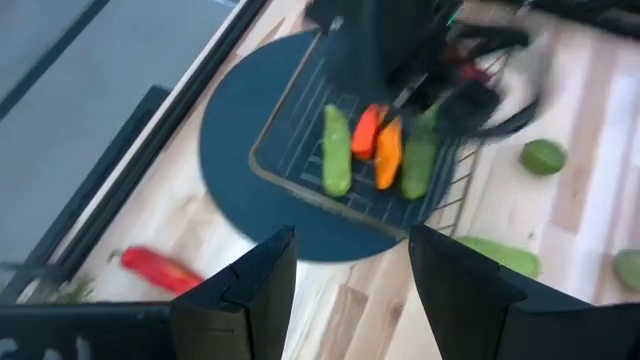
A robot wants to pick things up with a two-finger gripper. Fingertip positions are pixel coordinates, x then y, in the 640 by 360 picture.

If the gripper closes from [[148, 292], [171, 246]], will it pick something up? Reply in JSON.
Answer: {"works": true}

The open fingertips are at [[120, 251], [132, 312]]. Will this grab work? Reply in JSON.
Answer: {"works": false, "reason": "slips"}

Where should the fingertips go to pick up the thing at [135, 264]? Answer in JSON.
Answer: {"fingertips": [[150, 290], [174, 250]]}

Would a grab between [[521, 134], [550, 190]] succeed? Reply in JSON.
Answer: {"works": true}

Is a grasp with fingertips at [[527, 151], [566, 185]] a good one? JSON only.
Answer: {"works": false, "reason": "finger_hits_object"}

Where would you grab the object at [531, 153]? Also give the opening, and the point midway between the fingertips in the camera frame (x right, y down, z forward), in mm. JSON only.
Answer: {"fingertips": [[508, 144], [565, 175]], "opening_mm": 87, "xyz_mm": [306, -34, 459]}

